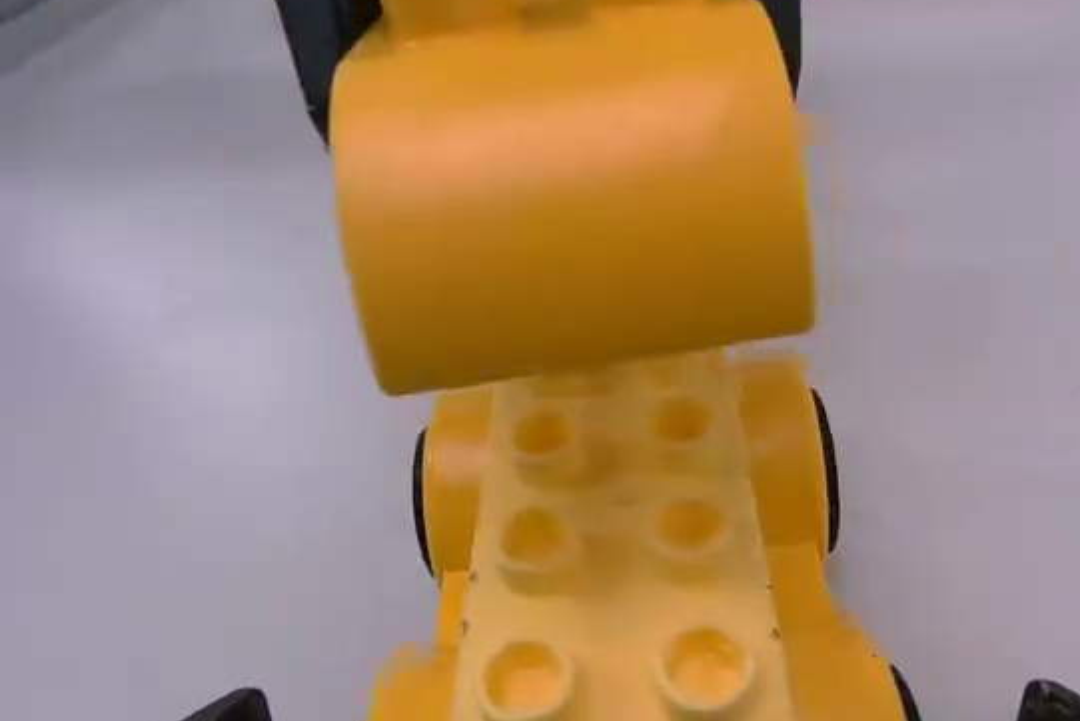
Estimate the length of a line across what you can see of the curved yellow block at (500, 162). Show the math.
Real span: about 3.2 cm
Opposite edges: (335, 184), (797, 124)
Apparent span = sqrt((797 - 335)^2 + (184 - 124)^2) = 466 px
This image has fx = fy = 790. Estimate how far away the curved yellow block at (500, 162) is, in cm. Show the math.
Depth = focal length * real span / apparent span = 790 * 3.2 / 466 = 5.4 cm
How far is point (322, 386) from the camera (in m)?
0.173
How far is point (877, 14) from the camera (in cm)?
31.4
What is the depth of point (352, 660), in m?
0.123
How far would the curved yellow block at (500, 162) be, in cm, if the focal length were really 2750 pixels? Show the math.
Depth = focal length * real span / apparent span = 2750 * 3.2 / 466 = 18.9 cm
